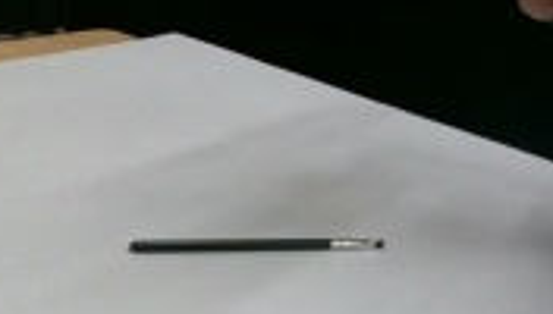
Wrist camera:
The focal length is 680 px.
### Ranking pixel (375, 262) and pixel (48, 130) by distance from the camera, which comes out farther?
pixel (48, 130)

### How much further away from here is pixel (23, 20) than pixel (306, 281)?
2319mm

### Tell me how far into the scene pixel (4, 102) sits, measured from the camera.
481mm

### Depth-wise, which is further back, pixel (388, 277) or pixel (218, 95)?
pixel (218, 95)

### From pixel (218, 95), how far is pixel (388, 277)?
271mm

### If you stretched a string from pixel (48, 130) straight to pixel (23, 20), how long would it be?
2449mm

